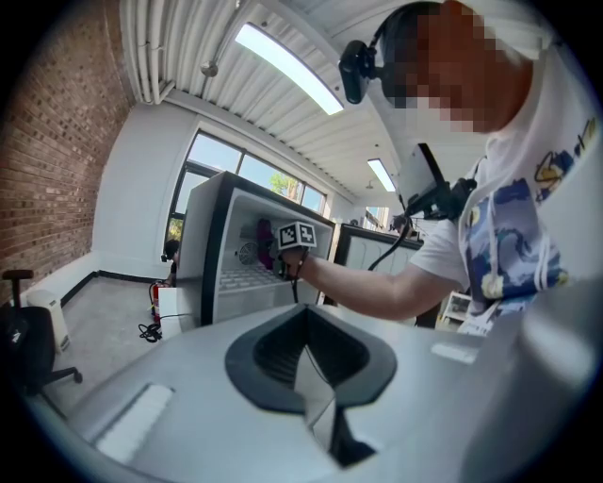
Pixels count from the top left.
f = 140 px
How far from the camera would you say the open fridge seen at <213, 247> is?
0.19 m
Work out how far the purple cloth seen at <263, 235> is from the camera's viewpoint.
0.45 m
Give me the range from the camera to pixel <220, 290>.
0.24 m
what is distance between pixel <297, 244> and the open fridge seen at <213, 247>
0.19 m
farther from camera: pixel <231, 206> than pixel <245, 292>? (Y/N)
N
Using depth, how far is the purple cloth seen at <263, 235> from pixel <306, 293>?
0.26 m
